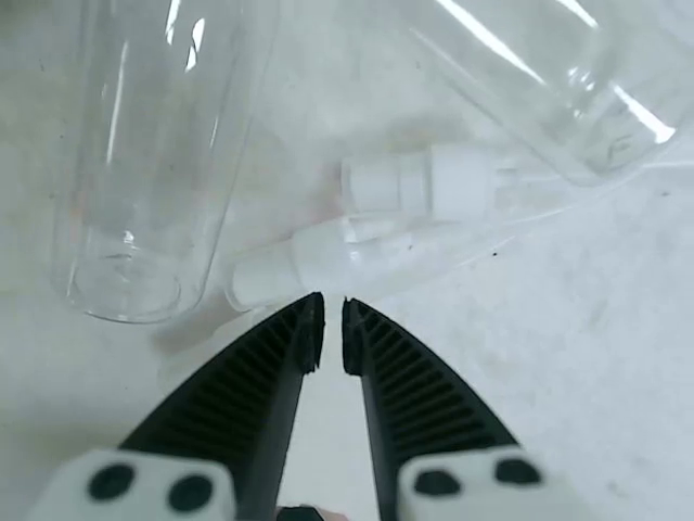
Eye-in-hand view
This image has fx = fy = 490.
Input: What is the distance between the camera and the spot at (275, 227)?
a) 10.9 centimeters
b) 16.1 centimeters
Output: b
Input: For the log: distance between the spot at (627, 187) and the spot at (275, 227)?
a) 11.4 centimeters
b) 17.9 centimeters
Output: a
Input: How far is it from the spot at (518, 81) over to the spot at (369, 148)?
a) 3.0 centimeters
b) 1.9 centimeters
c) 4.8 centimeters
d) 7.6 centimeters
Output: c
Input: Tell me the distance from the viewpoint to the spot at (433, 450).
a) 8.4 centimeters
b) 5.1 centimeters
Output: a
Input: Along the viewing direction, how far away is the spot at (369, 148)?
a) 30.0 centimeters
b) 15.1 centimeters
Output: b
Input: What's the range from the camera to the spot at (618, 251)?
a) 16.5 centimeters
b) 30.4 centimeters
Output: a
Input: Tell me the distance from the viewpoint to the spot at (245, 175).
a) 15.5 centimeters
b) 34.2 centimeters
c) 23.0 centimeters
Output: a
